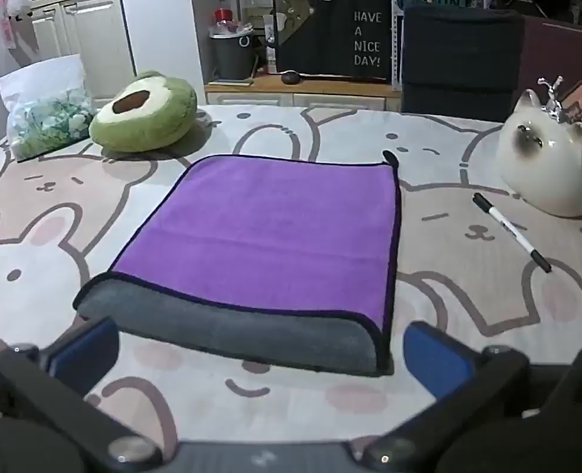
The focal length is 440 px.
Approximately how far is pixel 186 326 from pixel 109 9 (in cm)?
246.8

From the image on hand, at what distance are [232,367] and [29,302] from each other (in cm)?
25.2

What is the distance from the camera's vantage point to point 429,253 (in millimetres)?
469

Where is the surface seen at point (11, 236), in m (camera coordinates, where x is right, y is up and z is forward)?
(-0.386, -0.003, 0.525)

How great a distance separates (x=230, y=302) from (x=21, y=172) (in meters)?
0.517

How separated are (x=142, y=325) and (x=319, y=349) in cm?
16.6

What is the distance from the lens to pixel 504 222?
490 mm

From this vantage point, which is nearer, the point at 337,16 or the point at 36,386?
the point at 36,386

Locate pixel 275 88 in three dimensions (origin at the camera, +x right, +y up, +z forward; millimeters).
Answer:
(-79, 810, 2325)

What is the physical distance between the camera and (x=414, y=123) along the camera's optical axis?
2.362ft

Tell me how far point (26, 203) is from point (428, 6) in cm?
117.6

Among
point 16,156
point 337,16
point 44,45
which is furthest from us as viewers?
point 44,45

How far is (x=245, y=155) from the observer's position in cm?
65.3

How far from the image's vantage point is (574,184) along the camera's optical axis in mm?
465

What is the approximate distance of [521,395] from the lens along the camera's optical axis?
8.0cm

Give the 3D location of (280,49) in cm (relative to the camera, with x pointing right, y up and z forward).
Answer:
(-4.6, 101.9, 226.4)

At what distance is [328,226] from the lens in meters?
0.508

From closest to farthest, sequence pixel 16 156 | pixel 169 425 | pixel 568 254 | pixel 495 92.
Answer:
pixel 169 425 → pixel 568 254 → pixel 16 156 → pixel 495 92

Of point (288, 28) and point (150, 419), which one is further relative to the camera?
point (288, 28)

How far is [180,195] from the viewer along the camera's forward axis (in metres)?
0.569

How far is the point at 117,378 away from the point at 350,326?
212 mm

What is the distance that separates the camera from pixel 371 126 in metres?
0.714
